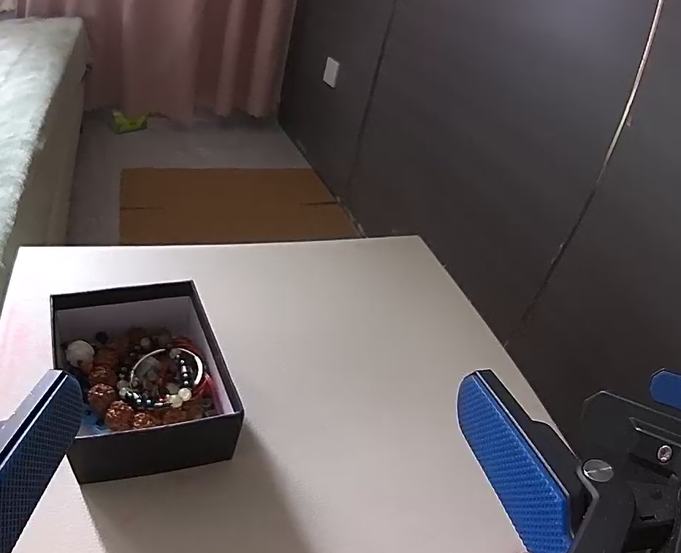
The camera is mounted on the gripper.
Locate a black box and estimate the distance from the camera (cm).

[158, 436], 22 centimetres

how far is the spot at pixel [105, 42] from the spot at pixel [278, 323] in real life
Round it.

148 centimetres

